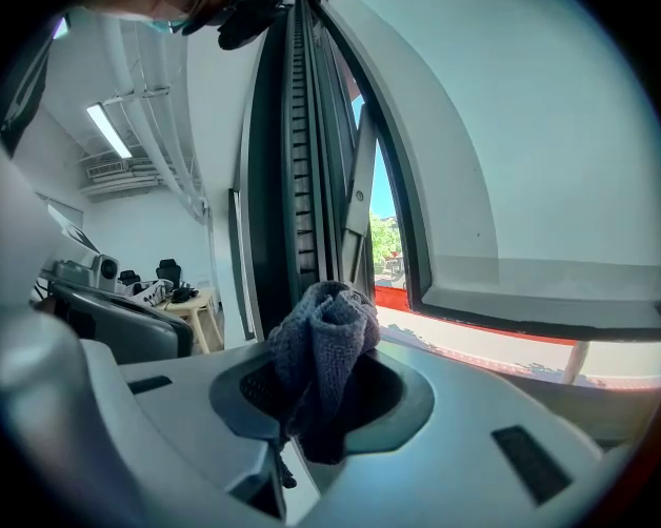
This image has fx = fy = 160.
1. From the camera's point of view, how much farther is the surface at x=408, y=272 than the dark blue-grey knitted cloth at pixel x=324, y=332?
145 mm
